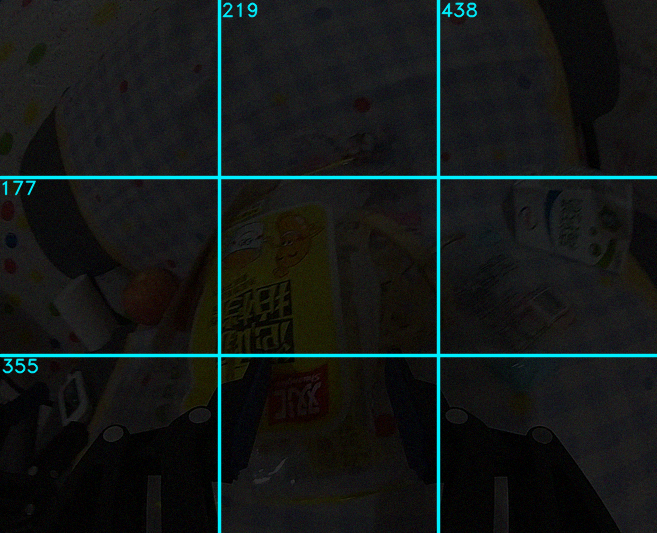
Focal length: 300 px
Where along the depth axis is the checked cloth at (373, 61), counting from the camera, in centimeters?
around 21.7 centimetres
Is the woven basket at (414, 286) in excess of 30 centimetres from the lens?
nope
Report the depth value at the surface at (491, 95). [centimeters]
around 21.5 centimetres
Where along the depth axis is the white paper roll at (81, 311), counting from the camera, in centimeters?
around 33.7 centimetres
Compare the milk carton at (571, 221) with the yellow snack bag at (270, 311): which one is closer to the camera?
the yellow snack bag
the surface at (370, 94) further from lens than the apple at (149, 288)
nope
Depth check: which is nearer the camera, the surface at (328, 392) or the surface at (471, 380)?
the surface at (328, 392)
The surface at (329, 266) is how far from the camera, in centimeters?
around 13.3 centimetres
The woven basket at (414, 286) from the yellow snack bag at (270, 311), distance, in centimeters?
around 6.8 centimetres
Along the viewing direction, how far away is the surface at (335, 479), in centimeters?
around 13.9 centimetres
